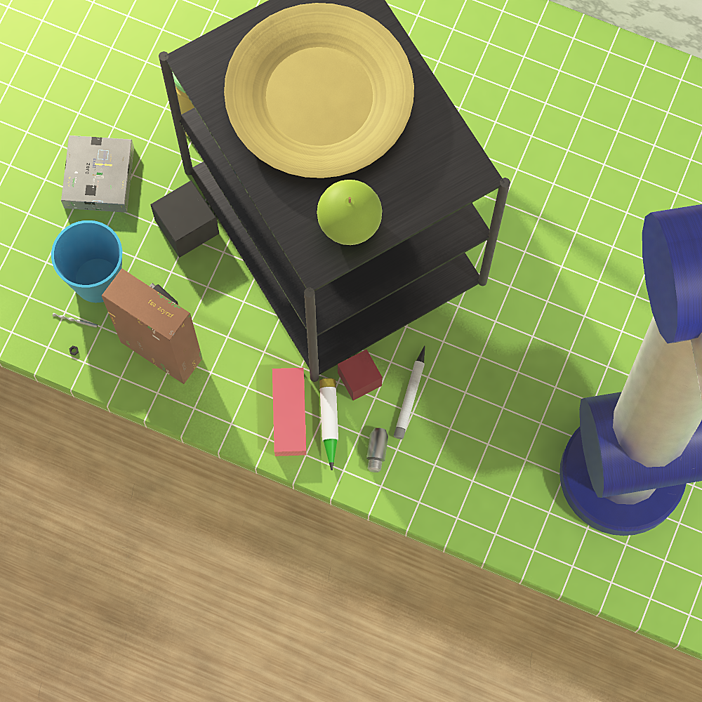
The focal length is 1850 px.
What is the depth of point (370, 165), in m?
1.86
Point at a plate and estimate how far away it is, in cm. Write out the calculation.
Pixel: (319, 90)
Opposite edges: (225, 100), (413, 79)
Apparent span = √((413 − 225)² + (100 − 79)²) = 189 px
Actual span ≈ 19.1 cm
Depth = focal length × actual span / apparent span = 1850 × 19.1 / 189 = 187.0 cm
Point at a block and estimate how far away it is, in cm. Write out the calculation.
Pixel: (359, 375)
Opposite edges: (350, 357), (368, 392)
Apparent span = √((368 − 350)² + (392 − 357)²) = 39 px
Actual span ≈ 4.5 cm
Depth = focal length × actual span / apparent span = 1850 × 4.5 / 39 = 213.5 cm
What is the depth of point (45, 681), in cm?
267.2
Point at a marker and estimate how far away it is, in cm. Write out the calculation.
Pixel: (410, 396)
Opposite edges: (398, 438), (424, 346)
Apparent span = √((424 − 398)² + (438 − 346)²) = 96 px
Actual span ≈ 11.4 cm
Depth = focal length × actual span / apparent span = 1850 × 11.4 / 96 = 219.7 cm
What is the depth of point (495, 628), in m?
2.69
